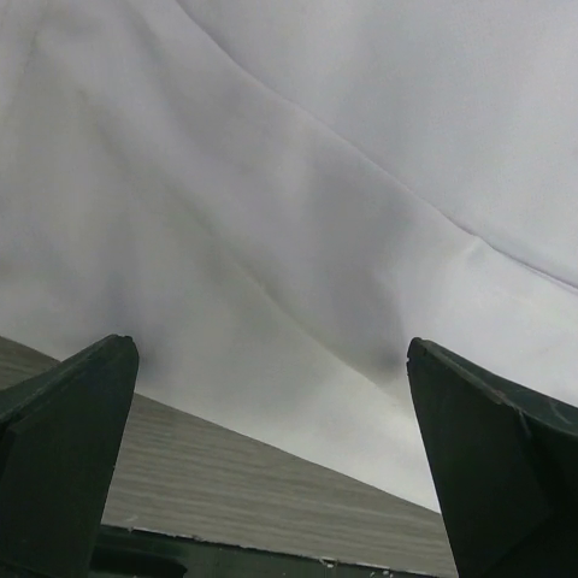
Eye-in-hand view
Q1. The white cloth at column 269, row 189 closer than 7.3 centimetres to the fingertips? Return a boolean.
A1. True

